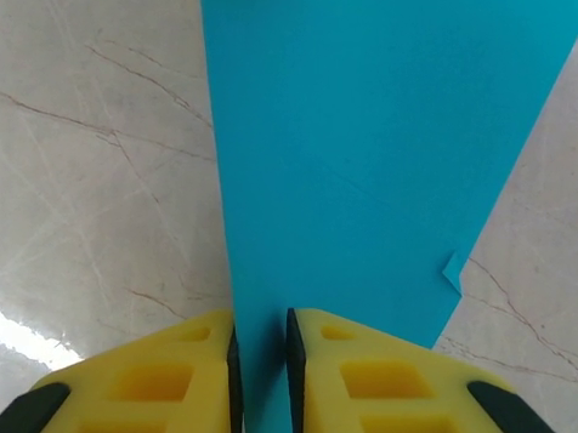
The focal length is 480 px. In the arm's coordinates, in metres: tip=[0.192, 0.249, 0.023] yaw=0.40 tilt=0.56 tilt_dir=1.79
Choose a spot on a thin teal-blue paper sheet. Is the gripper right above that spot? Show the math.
Thin teal-blue paper sheet: pixel (387, 57)
Going straight down, the gripper lands at: (261, 321)
Gap right in the picture ≈ 0.030 m
Gap up in the picture ≈ 0.059 m
Picture right, in the arm's axes = (cos(yaw), sin(yaw)) = (cos(0.40), sin(0.40)) = (0.921, 0.389)
Picture up, in the arm's axes = (-sin(yaw), cos(yaw)) = (-0.389, 0.921)
Move = gap right * picture right + gap up * picture up = 0.030 * (0.921, 0.389) + 0.059 * (-0.389, 0.921) = (0.005, 0.066) m
New position = tip + move = (0.192, 0.249) + (0.005, 0.066) = (0.197, 0.315) m
Distance to move = sqrt(0.005^2 + 0.066^2) = 0.066 m
Lined up (within 0.02 m)? 0.066 >= 0.02, so no
